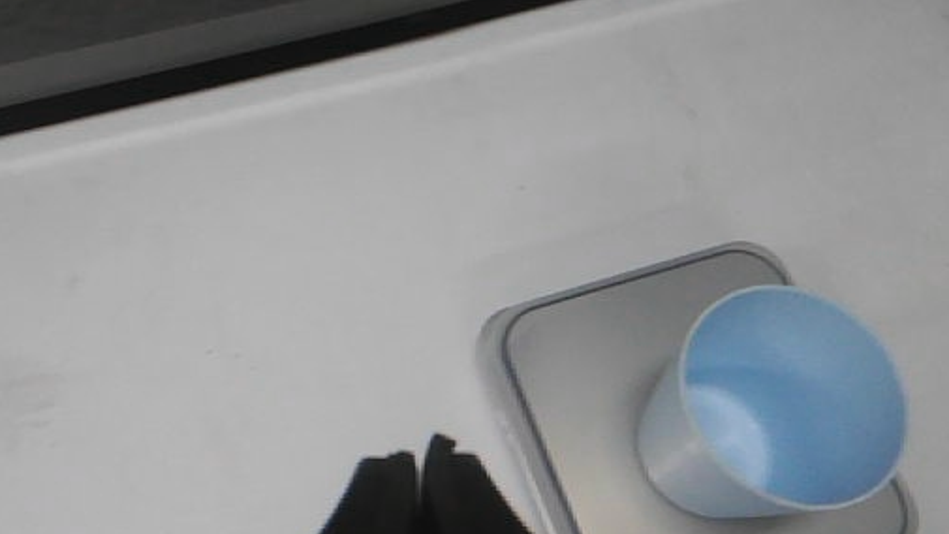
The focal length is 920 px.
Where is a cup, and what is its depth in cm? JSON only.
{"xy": [777, 416], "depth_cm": 36.3}
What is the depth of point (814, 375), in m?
0.335
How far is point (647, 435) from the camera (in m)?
0.357
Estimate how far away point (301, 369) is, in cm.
41.9
